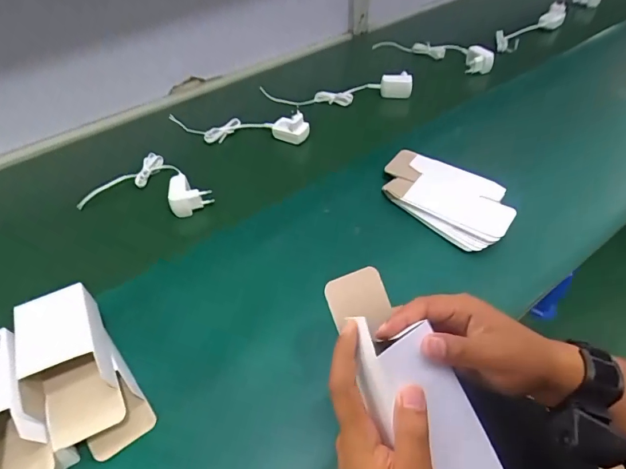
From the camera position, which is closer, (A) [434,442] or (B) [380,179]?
(A) [434,442]

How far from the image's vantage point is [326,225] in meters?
0.596

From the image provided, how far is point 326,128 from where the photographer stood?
861 millimetres

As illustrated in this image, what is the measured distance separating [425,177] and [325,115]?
31.9 cm

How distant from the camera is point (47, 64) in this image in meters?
0.920

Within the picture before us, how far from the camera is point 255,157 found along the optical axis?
883 mm

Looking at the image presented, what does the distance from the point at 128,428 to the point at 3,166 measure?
60.7 cm

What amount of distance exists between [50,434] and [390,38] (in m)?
1.031

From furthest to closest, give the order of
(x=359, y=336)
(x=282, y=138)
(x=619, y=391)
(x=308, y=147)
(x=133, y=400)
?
(x=308, y=147) > (x=282, y=138) > (x=133, y=400) > (x=619, y=391) > (x=359, y=336)

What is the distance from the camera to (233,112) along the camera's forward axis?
2.778ft

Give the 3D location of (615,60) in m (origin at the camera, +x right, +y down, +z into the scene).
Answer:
(0.747, -0.430, 1.022)

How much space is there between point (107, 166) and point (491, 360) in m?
0.798

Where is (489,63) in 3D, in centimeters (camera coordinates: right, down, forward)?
(38.7, -37.6, 90.7)

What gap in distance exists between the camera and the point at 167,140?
33.10 inches

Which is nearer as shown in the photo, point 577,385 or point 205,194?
point 577,385

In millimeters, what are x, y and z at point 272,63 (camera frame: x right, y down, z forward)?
(-105, -451, 1089)

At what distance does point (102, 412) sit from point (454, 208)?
1.596ft

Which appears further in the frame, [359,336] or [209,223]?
[209,223]

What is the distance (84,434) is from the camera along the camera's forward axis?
1.241 ft

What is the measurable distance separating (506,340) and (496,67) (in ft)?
2.497

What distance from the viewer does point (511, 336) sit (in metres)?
0.333

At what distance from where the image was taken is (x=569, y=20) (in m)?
1.050

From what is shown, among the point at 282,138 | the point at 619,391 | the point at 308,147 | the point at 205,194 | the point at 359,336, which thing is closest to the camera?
the point at 359,336
